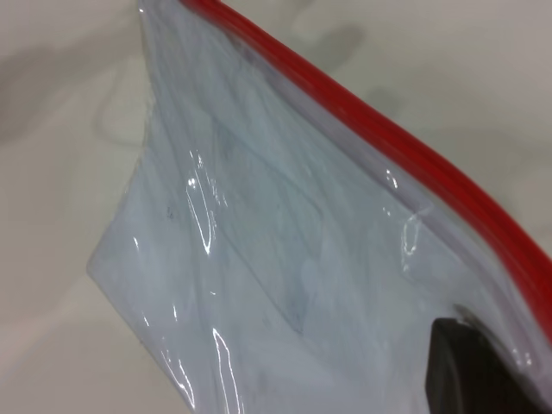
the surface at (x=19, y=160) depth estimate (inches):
19
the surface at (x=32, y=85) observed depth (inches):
21
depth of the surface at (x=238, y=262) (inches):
14
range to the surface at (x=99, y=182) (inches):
17
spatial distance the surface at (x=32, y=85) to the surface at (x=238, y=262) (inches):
12
